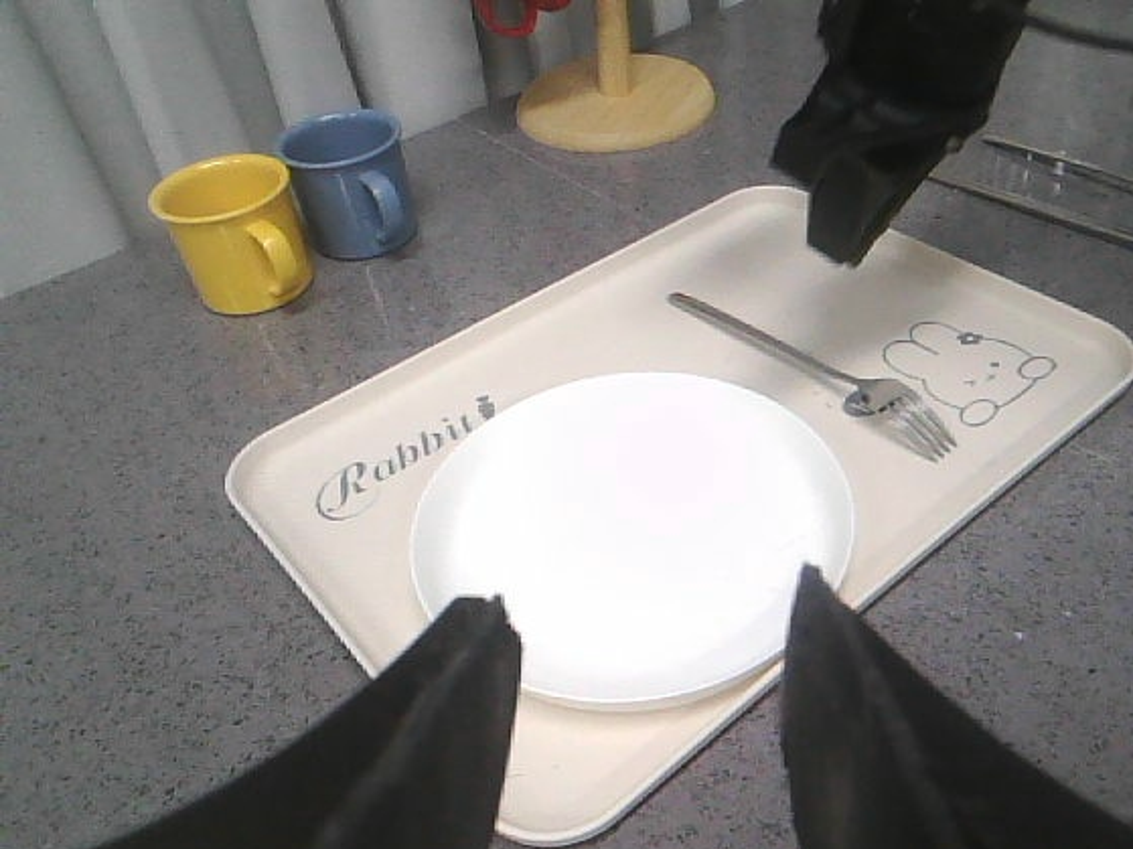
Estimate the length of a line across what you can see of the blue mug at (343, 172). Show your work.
Physical span ~ 9.1 cm
Edges: (333, 115), (359, 258)
Apparent span = sqrt((359 - 333)**2 + (258 - 115)**2) = 145 px
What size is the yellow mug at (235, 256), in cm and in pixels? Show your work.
Physical span ~ 9.3 cm
Edges: (211, 158), (249, 313)
Apparent span = sqrt((249 - 211)**2 + (313 - 158)**2) = 160 px
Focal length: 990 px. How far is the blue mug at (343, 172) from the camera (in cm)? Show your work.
Distance = focal length * physical span / apparent span = 990 * 9.1 / 145 = 62.1 cm
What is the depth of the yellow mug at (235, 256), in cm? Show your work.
Distance = focal length * physical span / apparent span = 990 * 9.3 / 160 = 57.5 cm
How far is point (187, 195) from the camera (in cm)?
57.2
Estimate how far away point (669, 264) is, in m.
0.59
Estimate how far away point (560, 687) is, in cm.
36.5
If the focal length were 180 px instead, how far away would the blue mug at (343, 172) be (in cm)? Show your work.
Distance = focal length * physical span / apparent span = 180 * 9.1 / 145 = 11.3 cm
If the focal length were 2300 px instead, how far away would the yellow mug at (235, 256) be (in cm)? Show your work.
Distance = focal length * physical span / apparent span = 2300 * 9.3 / 160 = 133.7 cm
